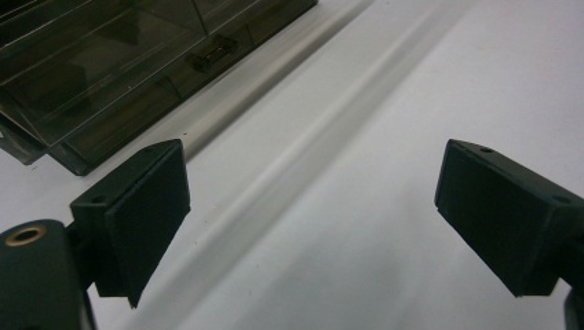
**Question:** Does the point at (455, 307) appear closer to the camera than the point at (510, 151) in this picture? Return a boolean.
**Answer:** true

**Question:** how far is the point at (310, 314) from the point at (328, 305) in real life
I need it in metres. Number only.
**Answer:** 0.007

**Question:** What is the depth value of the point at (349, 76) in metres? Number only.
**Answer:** 0.194

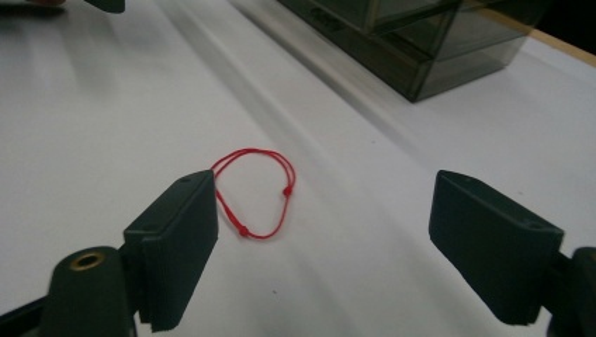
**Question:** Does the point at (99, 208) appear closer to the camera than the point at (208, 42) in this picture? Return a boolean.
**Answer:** true

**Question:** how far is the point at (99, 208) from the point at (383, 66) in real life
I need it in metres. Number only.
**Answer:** 0.220

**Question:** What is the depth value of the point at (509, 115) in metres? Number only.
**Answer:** 0.240

